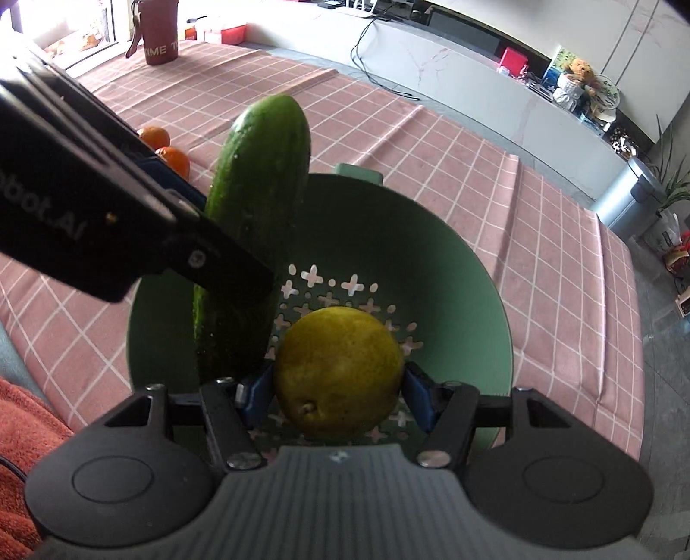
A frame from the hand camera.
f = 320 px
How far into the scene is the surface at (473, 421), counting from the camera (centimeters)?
7.7 cm
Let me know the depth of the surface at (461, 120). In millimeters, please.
1351 mm
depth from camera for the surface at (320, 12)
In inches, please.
49.7 in
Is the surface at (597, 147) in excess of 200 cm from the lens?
no
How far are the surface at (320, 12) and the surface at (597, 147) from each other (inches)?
63.1 in
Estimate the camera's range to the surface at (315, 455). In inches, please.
2.3 in
